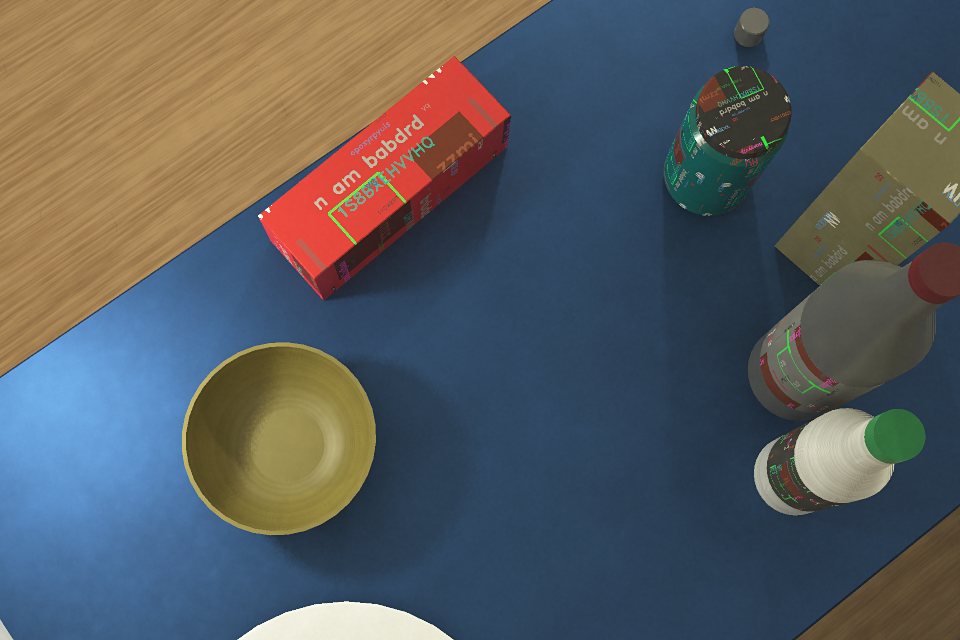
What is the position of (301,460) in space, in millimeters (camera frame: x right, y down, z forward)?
(-134, 106, 929)

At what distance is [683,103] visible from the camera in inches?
39.54

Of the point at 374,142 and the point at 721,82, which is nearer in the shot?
the point at 721,82

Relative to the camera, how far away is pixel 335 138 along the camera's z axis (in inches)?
65.34

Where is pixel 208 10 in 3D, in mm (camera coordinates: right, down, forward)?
(-373, -426, 1698)

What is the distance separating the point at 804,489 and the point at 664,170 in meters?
0.286

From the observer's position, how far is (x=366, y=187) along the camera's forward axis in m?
0.913

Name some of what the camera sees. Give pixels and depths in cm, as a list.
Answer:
- bottle (835, 459): 77.3 cm

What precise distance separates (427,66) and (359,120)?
121 millimetres

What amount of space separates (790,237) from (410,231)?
0.294 meters

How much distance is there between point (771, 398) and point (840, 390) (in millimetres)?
106

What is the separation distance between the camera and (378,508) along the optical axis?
0.926 m

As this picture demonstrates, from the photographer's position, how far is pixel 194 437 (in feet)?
2.945

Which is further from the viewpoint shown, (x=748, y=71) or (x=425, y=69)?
(x=425, y=69)

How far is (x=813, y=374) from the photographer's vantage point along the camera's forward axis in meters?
0.817

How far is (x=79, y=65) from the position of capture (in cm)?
167.6

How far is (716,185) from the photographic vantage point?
2.983ft

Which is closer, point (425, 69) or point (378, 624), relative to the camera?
point (378, 624)
